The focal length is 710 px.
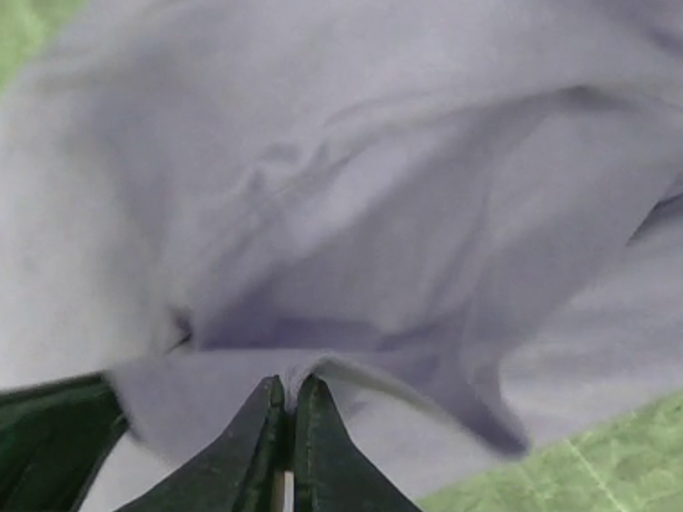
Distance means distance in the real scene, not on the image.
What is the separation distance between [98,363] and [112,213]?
0.081 meters

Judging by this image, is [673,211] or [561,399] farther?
[561,399]

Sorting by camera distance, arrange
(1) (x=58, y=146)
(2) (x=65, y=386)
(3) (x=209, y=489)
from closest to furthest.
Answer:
(3) (x=209, y=489), (2) (x=65, y=386), (1) (x=58, y=146)

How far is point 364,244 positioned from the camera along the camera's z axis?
0.240m

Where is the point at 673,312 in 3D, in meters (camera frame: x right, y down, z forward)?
(0.095, 0.016, 0.205)

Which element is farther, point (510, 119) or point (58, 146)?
point (58, 146)

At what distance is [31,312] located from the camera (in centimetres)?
34.2

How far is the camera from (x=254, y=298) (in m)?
0.267

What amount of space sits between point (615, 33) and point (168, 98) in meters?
0.154

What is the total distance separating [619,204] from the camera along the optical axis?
19.9cm

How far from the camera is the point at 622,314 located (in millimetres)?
211

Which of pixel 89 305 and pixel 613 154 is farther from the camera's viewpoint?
pixel 89 305

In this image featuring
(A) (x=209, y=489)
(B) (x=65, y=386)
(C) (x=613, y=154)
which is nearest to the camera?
(A) (x=209, y=489)

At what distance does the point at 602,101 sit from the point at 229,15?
0.401 feet

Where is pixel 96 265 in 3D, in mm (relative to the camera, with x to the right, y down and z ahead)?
(-109, 5, 310)

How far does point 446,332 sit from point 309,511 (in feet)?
0.534

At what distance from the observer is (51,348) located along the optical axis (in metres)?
0.345

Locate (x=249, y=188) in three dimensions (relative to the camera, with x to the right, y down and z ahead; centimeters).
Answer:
(-3.3, -2.4, 25.5)

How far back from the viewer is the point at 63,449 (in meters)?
0.240

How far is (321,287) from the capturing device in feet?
0.829

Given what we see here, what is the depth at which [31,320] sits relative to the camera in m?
0.344

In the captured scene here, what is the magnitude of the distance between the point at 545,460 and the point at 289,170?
0.134m

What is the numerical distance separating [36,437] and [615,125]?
20.4 centimetres
